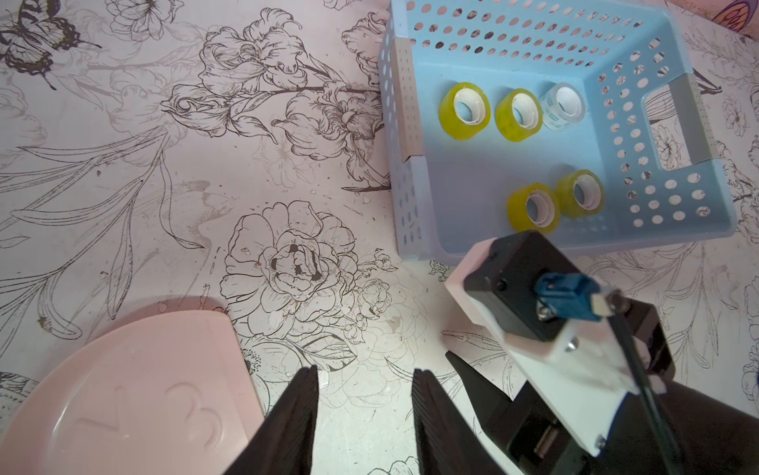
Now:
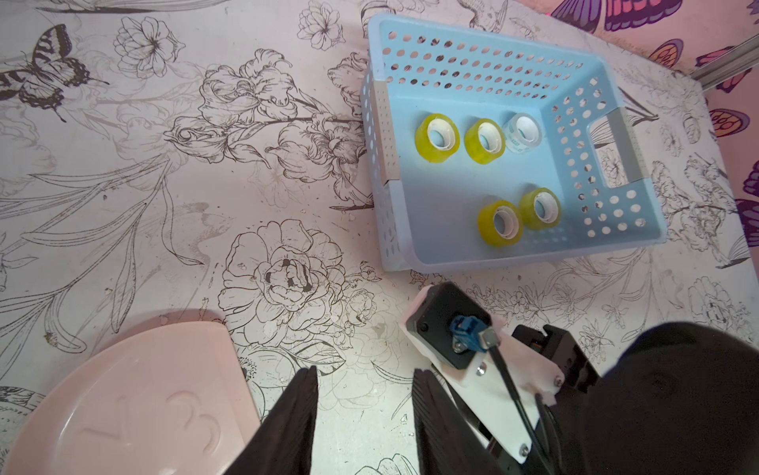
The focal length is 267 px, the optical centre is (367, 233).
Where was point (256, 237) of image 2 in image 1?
[261, 219]
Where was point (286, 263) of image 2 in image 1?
[293, 248]
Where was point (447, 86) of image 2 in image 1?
[478, 50]
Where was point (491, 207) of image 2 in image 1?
[523, 191]
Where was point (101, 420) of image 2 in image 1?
[97, 411]
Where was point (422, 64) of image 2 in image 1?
[451, 23]
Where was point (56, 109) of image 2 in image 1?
[45, 75]
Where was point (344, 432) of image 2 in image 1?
[354, 432]
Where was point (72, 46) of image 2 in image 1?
[60, 4]
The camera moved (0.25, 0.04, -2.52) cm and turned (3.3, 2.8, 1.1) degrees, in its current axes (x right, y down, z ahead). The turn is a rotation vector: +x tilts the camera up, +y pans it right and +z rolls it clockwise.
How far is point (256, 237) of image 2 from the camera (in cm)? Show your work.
Same point in image 1: (261, 219)
Lens distortion: small
Corrected for the turn = (261, 219) rotated by (-3.3, -2.8, -1.1) degrees = (246, 236)
Parallax in x = 246 - 256 = -10 px
Pixels from centre = 246 - 367 = -121 px
Depth = (focal length · move right - pixels from centre · move ahead) / parallax = (267 · 0.25 - (-121) · (-2.52)) / (-10) = (66.75 - 304.92) / (-10) = -238.17 / (-10) = 23.8 cm
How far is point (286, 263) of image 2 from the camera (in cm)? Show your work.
Same point in image 1: (293, 248)
Lens distortion: small
Corrected for the turn = (293, 248) rotated by (-3.3, -2.8, -1.1) degrees = (279, 265)
Parallax in x = 279 - 286 = -7 px, too small to triangulate
Depth by eye ≈ 24.0 cm
